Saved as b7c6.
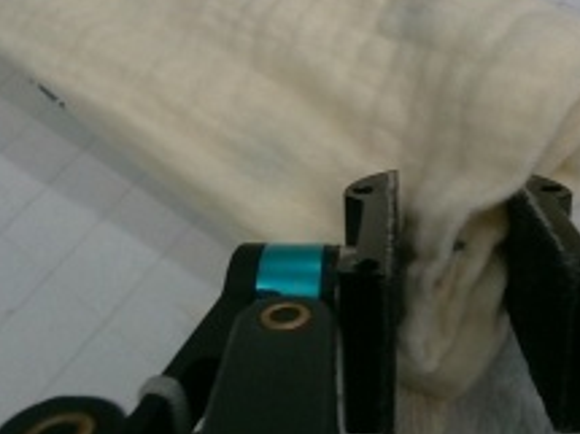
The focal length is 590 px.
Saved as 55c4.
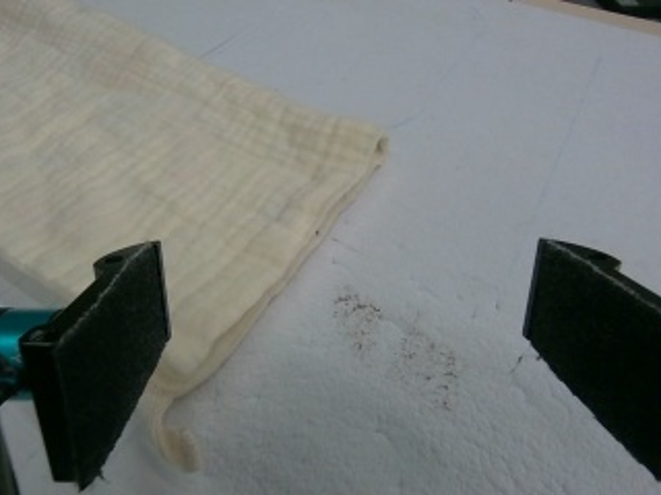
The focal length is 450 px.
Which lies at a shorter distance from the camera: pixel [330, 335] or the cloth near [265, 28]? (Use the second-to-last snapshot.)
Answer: pixel [330, 335]
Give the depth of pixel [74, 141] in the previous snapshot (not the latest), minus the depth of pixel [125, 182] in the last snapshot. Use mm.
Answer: -43 millimetres
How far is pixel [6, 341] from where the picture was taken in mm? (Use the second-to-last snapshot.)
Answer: 132 millimetres
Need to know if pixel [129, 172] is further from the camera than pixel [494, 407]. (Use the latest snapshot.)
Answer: yes
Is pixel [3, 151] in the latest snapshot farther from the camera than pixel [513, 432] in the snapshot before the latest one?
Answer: yes
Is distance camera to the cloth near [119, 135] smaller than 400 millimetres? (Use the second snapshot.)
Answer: yes
